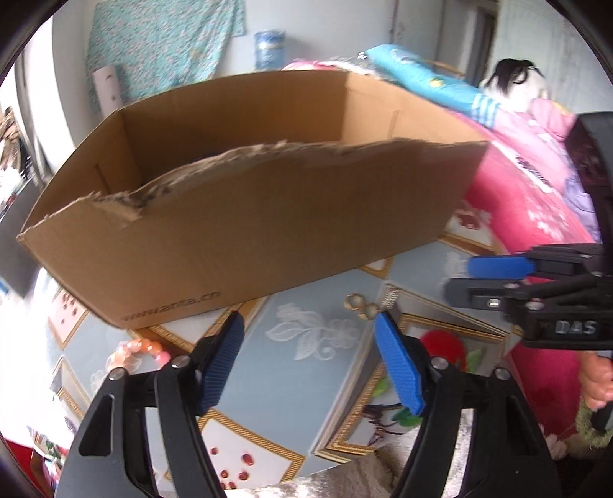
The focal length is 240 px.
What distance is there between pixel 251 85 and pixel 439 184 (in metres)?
0.234

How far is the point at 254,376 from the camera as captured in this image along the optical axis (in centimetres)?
13.0

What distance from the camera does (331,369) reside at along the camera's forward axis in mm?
136

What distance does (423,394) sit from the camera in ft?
0.208

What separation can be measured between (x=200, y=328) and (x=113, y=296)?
0.065m

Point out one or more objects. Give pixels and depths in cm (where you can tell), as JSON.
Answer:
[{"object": "small silver clip", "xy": [389, 297], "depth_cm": 16.9}, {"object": "pink-orange bead bracelet", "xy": [138, 351]}, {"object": "torn cardboard box", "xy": [237, 245], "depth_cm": 11.6}]

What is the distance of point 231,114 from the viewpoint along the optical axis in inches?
9.35

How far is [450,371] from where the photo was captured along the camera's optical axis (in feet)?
0.218

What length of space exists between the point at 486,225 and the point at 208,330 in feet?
1.046

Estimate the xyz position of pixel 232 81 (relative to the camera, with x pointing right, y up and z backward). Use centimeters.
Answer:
(-8.6, 20.7, -20.6)

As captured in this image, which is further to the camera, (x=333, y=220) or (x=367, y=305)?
(x=367, y=305)

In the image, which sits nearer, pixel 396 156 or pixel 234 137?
pixel 396 156

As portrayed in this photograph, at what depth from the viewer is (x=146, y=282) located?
0.112 metres

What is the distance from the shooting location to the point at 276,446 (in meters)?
0.104

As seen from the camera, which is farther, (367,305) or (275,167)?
(367,305)

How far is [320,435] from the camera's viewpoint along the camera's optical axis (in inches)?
4.30

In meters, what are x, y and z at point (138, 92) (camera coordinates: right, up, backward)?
(-1.376, 1.362, -1.182)
